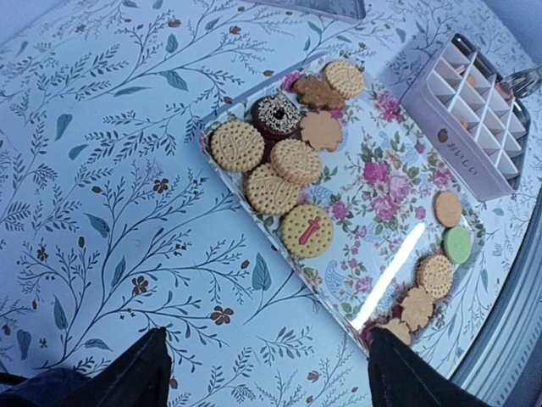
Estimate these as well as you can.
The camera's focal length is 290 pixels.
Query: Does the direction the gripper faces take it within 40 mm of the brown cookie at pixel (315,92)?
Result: nope
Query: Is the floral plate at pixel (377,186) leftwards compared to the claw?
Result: nope
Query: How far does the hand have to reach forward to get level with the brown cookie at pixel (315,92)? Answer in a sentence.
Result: The forward distance from the fingertips along the tool axis to the brown cookie at pixel (315,92) is 238 mm.
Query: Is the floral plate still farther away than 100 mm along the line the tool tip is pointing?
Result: yep
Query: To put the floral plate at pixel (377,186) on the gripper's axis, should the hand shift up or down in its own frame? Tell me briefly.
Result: Shift down.
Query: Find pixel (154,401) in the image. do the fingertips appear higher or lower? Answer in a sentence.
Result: The fingertips are higher in the image.
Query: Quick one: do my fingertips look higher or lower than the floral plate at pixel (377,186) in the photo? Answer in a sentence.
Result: The fingertips are lower in the photo.
